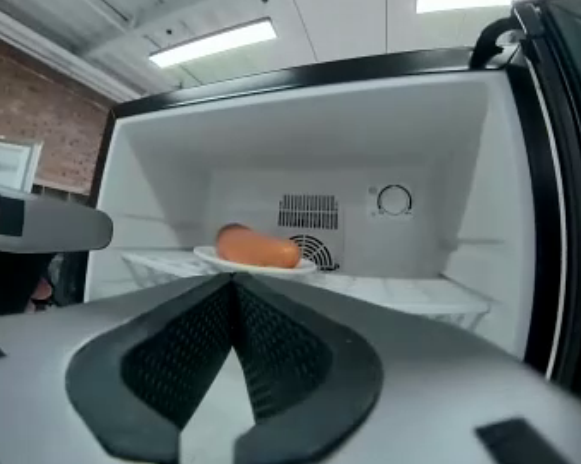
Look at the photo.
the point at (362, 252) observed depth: 35 cm
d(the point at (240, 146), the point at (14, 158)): 172 cm
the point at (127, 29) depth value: 137 cm
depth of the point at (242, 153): 30 cm
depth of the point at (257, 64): 224 cm
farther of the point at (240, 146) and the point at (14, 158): the point at (14, 158)
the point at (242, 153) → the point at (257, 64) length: 252 cm
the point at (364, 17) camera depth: 161 cm
